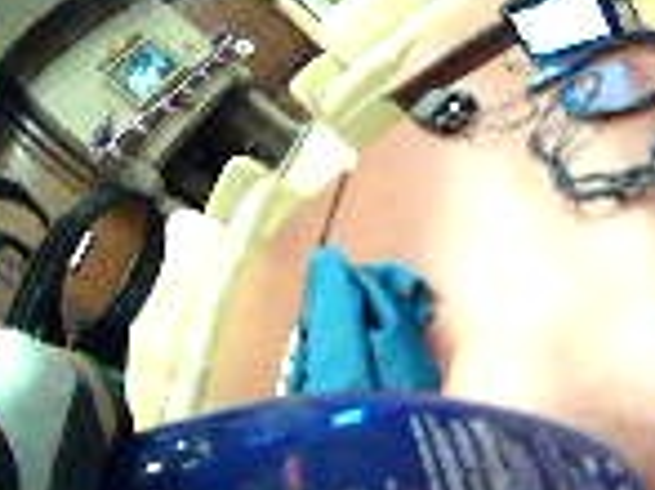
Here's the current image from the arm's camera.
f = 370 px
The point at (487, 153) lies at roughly 14.6 inches from the camera.
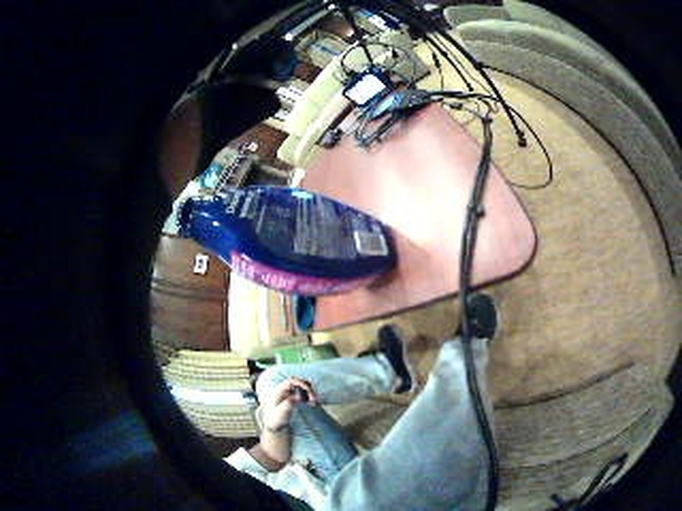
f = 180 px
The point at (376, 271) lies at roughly 7.5 inches from the camera.
